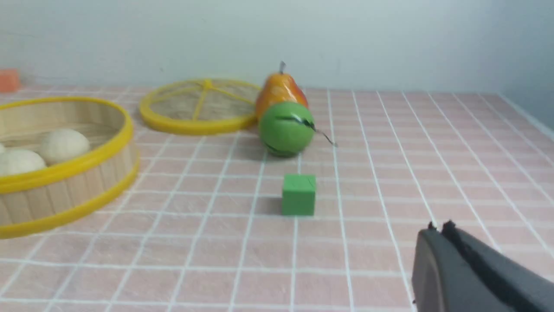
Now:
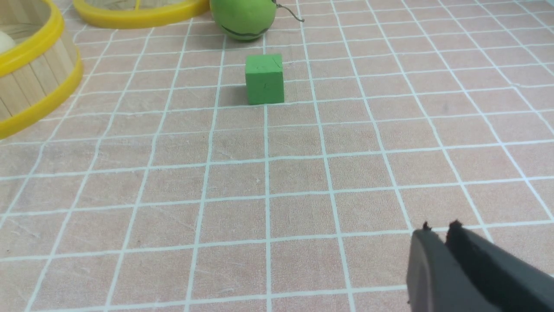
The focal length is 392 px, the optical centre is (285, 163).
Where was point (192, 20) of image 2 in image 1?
[239, 132]
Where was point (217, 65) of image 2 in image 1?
[256, 175]
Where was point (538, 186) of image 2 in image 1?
out of view
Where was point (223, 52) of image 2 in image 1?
[263, 164]
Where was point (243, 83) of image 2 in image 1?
[278, 195]
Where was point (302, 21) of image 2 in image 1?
[335, 145]
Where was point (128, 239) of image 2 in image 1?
out of view
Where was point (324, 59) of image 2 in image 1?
[352, 179]
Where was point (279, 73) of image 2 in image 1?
[312, 192]
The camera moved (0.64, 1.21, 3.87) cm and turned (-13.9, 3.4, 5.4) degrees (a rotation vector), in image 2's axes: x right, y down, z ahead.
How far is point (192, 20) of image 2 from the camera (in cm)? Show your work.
Match in image 1: (239, 132)
Lens distortion: small
Without the rotation = (239, 132) rotated by (13.9, -3.4, -5.4) degrees = (205, 38)
Parallax in y = 38 - 20 = 18 px
Pixels from centre = 38 - 163 = -125 px
Depth = (focal length × move down - pixels from centre × move ahead) / parallax = (392 × 1.21 - (-125) × 3.87) / 18 = (474.32 - (-483.75)) / 18 = 958.07 / 18 = 53.2 cm
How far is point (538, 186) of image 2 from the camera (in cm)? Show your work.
Match in image 1: out of view, so can't triangulate
Depth ≈ 28.6 cm
